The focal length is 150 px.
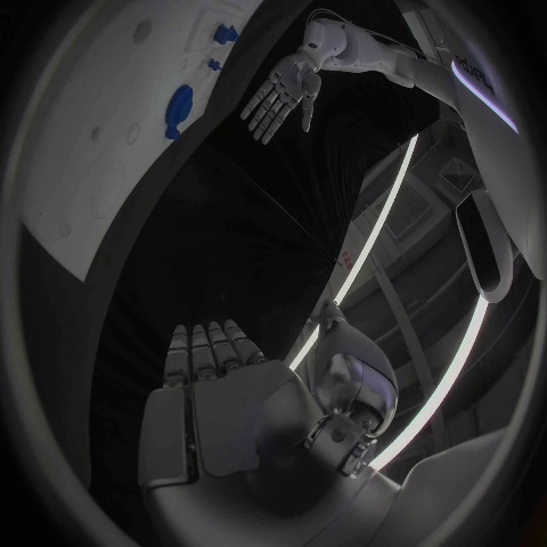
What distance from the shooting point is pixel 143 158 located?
15.5 centimetres

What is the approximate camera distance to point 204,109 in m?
0.270
